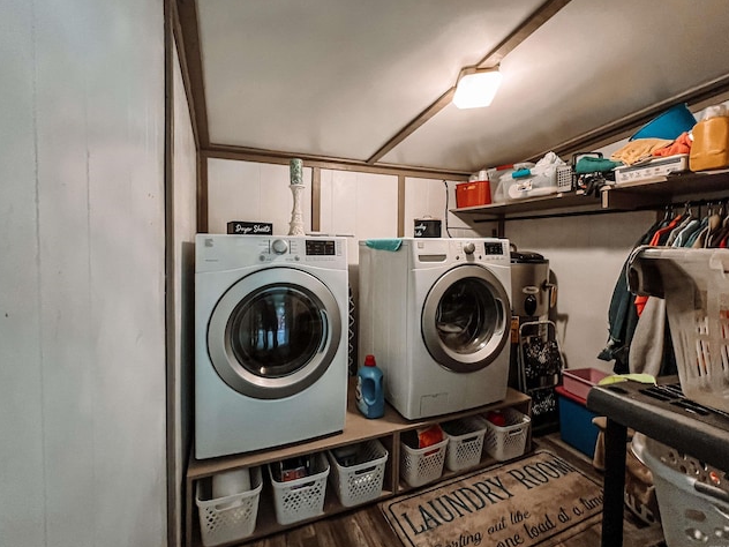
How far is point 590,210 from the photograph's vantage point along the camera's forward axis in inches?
88.6

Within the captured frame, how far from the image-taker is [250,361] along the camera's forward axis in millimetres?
1479

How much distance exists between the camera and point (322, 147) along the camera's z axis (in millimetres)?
2248

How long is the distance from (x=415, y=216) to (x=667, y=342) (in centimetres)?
178

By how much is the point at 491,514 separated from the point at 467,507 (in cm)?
11

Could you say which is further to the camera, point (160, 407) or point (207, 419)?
point (207, 419)

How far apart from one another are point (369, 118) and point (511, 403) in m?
1.82

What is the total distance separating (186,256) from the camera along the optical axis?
1.39 meters

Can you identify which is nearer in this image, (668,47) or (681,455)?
(681,455)

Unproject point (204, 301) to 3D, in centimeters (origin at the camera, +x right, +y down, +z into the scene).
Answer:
(-65, 11, 134)

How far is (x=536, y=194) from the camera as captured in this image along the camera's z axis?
210 cm

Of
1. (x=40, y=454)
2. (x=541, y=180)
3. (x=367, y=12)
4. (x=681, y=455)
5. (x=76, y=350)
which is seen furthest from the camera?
(x=541, y=180)

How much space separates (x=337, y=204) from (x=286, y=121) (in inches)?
30.6

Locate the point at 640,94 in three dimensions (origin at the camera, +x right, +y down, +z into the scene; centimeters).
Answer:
(137, -89, 163)

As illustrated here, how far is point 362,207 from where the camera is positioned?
102 inches

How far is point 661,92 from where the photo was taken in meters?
1.61

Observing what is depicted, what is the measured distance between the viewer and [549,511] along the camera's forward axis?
1.54 metres

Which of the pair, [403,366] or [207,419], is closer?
[207,419]

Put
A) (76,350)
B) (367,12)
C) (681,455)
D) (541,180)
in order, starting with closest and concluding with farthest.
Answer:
(76,350) < (681,455) < (367,12) < (541,180)

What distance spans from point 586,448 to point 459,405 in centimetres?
86

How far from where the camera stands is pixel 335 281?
154 centimetres

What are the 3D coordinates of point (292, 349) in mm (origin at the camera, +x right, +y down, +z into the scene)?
(-344, 361, 1575)

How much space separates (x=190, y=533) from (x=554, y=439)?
209cm
